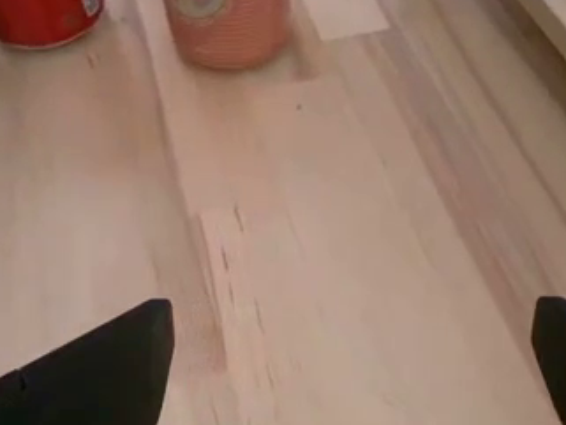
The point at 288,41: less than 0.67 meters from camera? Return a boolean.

True

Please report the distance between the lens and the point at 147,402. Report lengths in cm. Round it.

9 centimeters, roughly.

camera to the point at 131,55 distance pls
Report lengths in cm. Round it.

Around 31 centimeters.

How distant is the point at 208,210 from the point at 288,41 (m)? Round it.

Around 0.12 meters.

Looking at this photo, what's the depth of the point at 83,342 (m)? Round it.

0.09 meters, roughly.

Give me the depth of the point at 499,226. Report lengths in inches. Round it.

About 10 inches from the camera.

